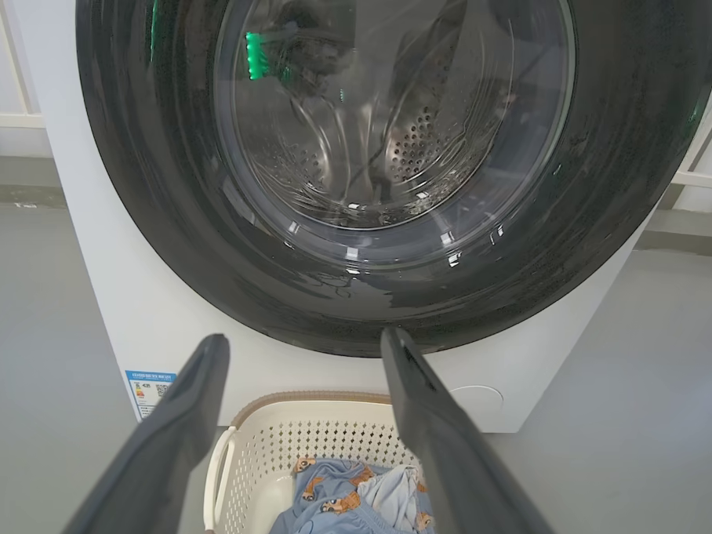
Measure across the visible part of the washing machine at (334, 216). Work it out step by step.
Real size ≈ 50.1 cm
Endpoints: (70, 216), (648, 216)
Size in pixels = 648 − 70 = 578 px
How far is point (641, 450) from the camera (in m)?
0.578
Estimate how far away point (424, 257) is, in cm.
40.2
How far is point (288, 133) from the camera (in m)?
0.358
